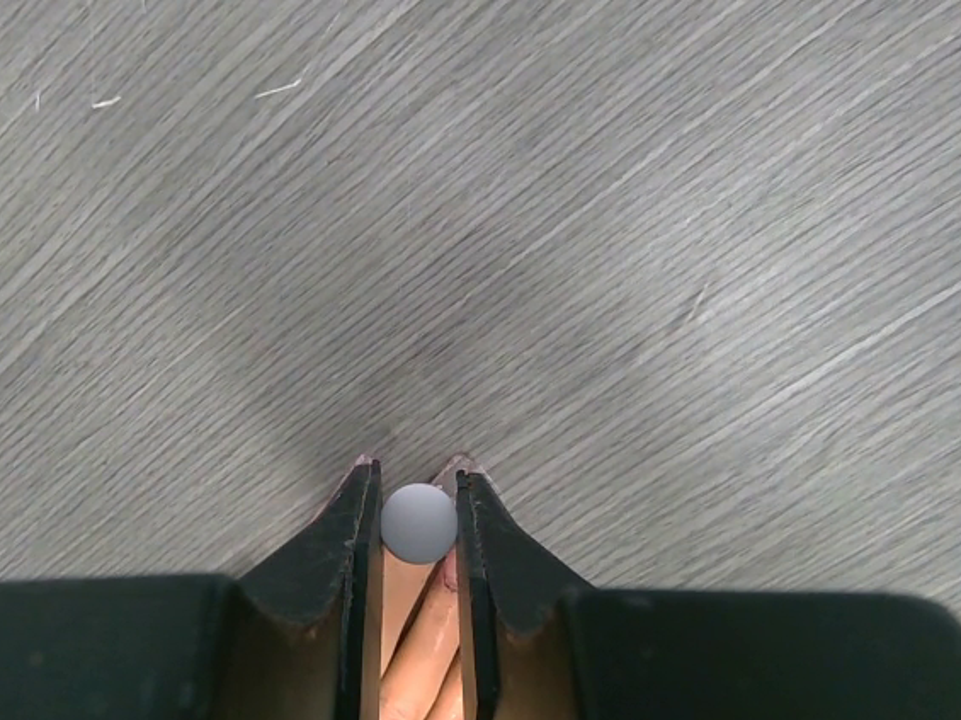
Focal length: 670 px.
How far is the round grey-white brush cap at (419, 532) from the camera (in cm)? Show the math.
Physical span ≈ 1.5 cm
Opposite edges: (419, 484), (419, 564)
Span in the image = 564 − 484 = 80 px
Distance = focal length × physical span / span in the image = 670 × 1.5 / 80 = 12.6 cm
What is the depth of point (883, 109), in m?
0.152
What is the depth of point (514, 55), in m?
0.160
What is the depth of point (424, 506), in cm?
12.8
